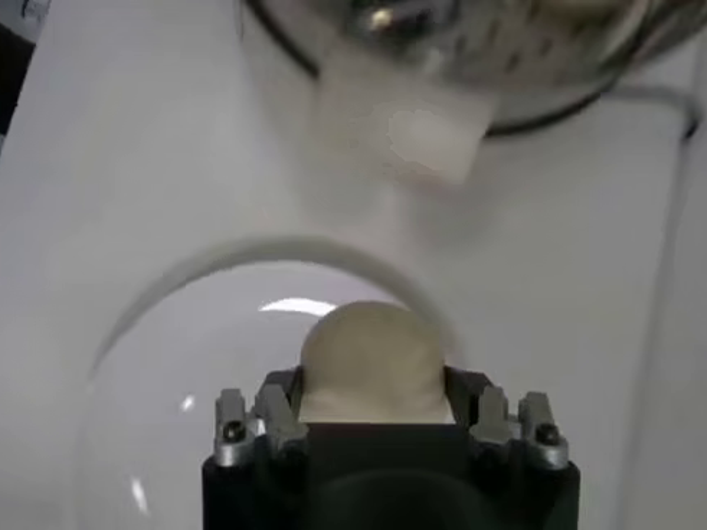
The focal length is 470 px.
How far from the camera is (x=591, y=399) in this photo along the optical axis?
436 millimetres

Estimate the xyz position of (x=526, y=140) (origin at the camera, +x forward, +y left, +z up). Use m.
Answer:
(0.441, -0.162, 0.116)

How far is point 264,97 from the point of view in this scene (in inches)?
15.98

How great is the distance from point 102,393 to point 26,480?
90 mm

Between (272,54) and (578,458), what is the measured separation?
456mm

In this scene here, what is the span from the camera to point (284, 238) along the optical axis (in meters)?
0.401

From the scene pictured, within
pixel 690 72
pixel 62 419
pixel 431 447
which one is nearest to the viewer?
pixel 431 447

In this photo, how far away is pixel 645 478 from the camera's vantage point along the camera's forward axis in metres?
0.423

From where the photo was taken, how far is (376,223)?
413 millimetres

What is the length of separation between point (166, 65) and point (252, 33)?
0.078 m

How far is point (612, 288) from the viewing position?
1.461 ft

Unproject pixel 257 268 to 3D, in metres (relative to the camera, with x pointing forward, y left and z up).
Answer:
(0.370, 0.076, -0.003)

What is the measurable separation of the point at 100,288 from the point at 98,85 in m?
0.168

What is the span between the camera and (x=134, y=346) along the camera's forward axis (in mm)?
362

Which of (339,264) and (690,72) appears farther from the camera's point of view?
(690,72)

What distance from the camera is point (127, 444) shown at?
0.366m

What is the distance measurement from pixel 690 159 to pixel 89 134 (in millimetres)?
556

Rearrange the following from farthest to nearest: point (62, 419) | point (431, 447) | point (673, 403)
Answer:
point (673, 403) > point (62, 419) > point (431, 447)

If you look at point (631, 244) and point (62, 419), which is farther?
point (631, 244)

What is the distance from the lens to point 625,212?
0.452 meters

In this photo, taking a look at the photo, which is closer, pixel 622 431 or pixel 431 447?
pixel 431 447

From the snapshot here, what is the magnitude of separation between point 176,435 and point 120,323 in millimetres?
101

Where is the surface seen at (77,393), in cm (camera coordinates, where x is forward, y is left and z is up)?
(36.8, 21.8, -10.1)
